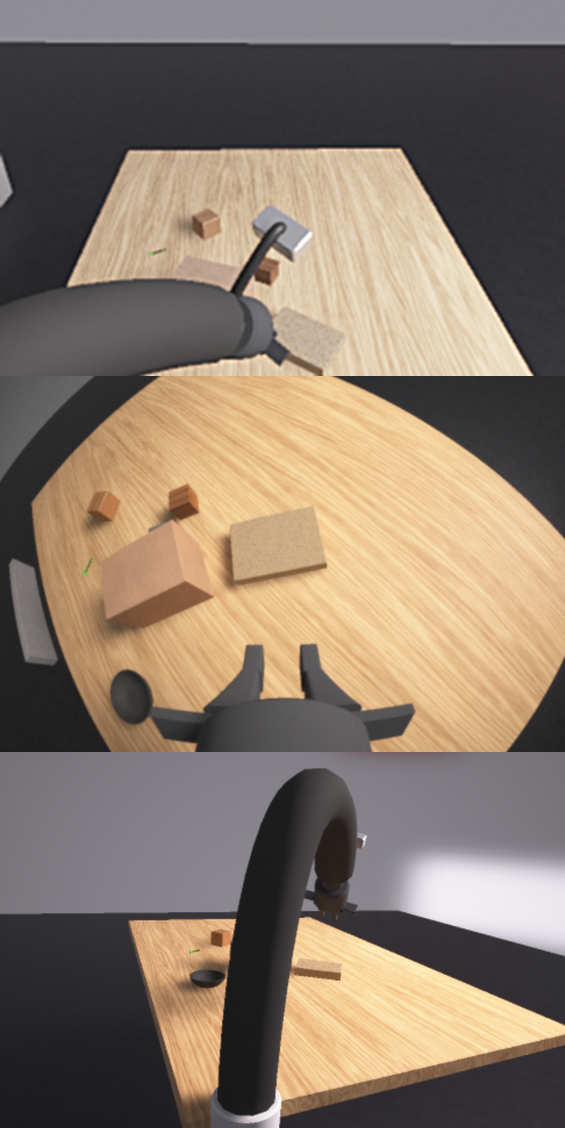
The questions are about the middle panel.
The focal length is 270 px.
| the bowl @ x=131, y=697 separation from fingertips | 34 cm |
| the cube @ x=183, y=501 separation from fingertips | 32 cm |
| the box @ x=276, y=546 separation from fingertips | 22 cm |
